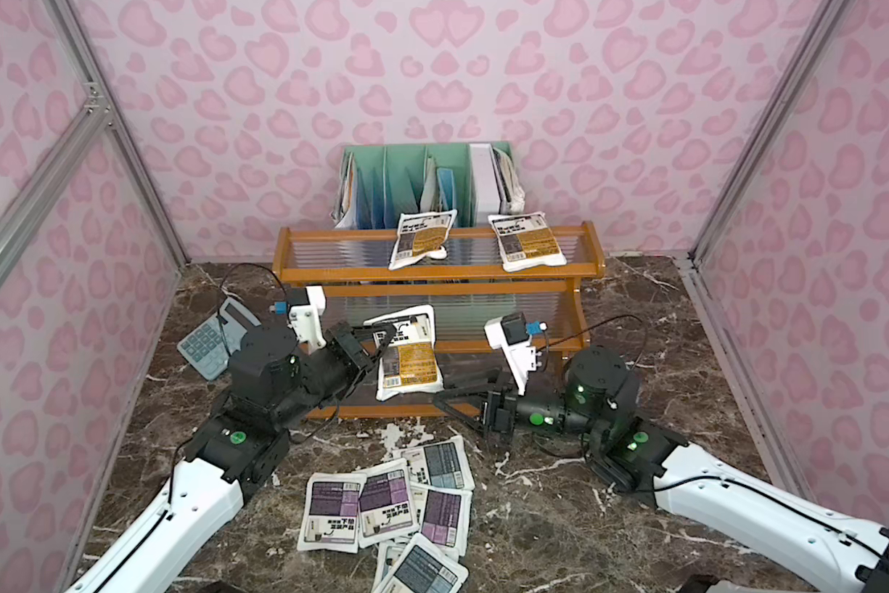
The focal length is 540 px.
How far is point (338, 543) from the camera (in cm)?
84.0
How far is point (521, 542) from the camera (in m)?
0.844
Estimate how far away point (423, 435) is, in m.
0.962
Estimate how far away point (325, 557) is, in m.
0.832
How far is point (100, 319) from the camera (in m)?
0.992
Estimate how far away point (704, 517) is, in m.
0.533
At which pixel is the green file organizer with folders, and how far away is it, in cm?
(384, 182), 108.6 cm
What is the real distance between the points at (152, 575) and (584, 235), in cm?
71.6
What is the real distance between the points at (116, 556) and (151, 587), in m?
0.039
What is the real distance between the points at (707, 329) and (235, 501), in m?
0.999
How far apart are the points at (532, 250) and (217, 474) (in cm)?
52.9
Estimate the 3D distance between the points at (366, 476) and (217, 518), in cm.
41.8
